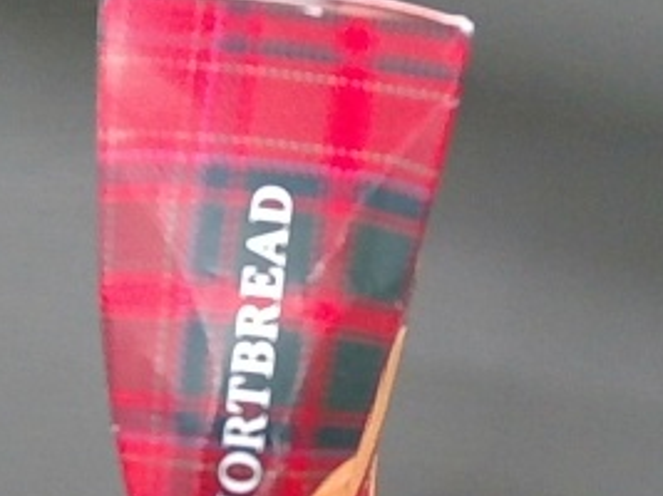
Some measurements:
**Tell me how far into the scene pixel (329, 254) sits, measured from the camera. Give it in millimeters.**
Maybe 105 mm.

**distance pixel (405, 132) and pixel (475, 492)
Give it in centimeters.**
Somewhere around 47 cm.

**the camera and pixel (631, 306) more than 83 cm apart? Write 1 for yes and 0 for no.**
0

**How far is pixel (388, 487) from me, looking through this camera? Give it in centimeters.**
55 cm from the camera.

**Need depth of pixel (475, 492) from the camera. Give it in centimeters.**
It's about 55 cm away.

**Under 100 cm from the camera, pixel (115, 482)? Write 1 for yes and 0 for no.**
1

